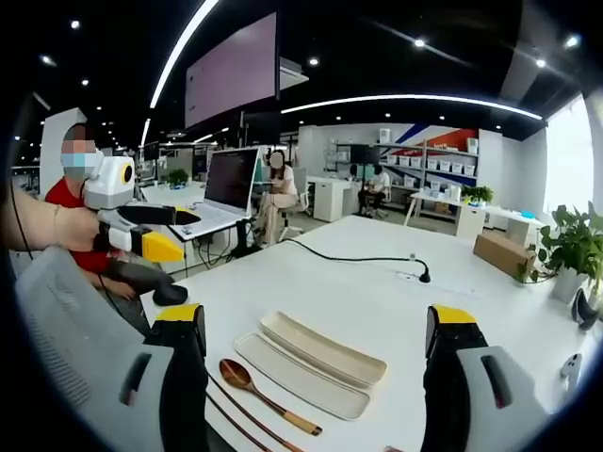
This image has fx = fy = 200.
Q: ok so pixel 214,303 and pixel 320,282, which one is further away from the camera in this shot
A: pixel 320,282
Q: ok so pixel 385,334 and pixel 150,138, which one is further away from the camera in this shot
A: pixel 150,138
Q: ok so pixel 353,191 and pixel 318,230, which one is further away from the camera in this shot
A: pixel 353,191
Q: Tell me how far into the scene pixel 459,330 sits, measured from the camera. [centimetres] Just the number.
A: 6.5
